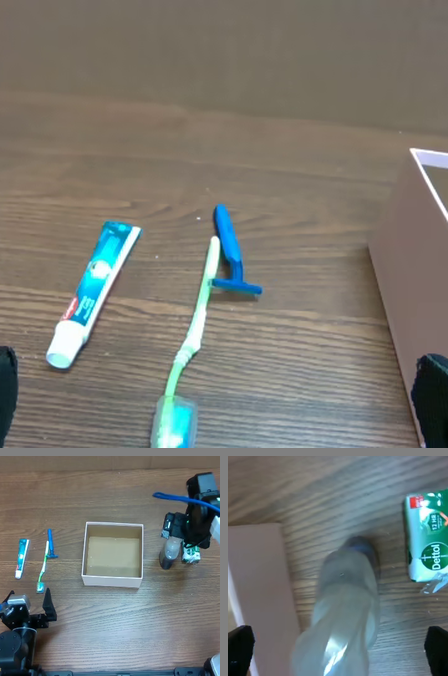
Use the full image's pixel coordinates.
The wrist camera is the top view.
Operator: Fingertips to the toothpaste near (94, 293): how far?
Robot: 210 mm
